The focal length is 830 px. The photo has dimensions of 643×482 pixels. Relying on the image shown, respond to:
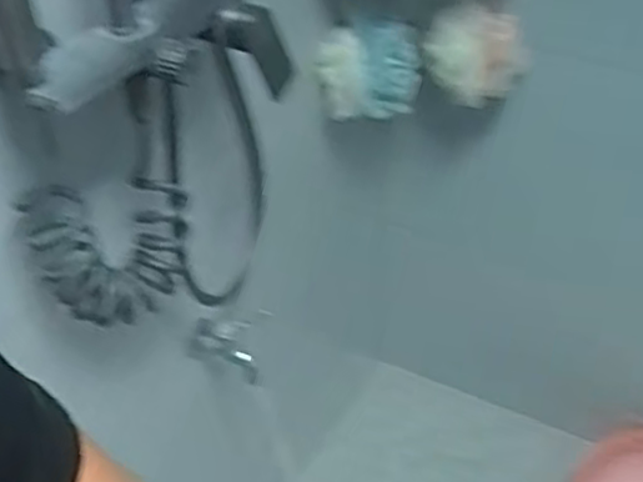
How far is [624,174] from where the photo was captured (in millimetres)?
1250

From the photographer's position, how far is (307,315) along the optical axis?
1.599 meters

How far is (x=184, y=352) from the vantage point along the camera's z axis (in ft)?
3.573

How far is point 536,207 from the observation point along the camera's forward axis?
1.327 m

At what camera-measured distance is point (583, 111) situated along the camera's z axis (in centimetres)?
120.0

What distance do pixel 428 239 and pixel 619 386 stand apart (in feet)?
1.646

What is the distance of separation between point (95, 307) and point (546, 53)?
772 mm

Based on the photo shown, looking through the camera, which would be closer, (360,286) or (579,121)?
(579,121)

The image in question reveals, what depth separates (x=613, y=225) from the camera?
1.344 m

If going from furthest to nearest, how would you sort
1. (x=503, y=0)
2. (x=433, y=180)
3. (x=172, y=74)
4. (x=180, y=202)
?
(x=433, y=180)
(x=503, y=0)
(x=180, y=202)
(x=172, y=74)

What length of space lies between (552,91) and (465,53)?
0.160 meters

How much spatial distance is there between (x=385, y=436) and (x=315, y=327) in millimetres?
242

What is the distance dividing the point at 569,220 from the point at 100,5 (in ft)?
2.863

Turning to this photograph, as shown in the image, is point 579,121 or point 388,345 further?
point 388,345

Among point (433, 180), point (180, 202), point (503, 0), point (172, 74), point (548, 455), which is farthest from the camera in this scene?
point (548, 455)

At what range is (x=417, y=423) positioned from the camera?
1.604 metres

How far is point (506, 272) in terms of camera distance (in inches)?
57.59

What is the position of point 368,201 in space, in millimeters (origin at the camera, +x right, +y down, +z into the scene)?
(79, -66, 1376)

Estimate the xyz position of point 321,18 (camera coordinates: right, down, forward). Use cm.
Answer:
(0.0, -33.1, 121.3)

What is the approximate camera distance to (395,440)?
158.3 cm

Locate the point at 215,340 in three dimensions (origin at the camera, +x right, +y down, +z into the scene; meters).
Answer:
(-0.134, 0.125, 1.066)

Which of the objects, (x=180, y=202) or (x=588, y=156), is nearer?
(x=180, y=202)

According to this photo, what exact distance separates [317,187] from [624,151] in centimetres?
48.2
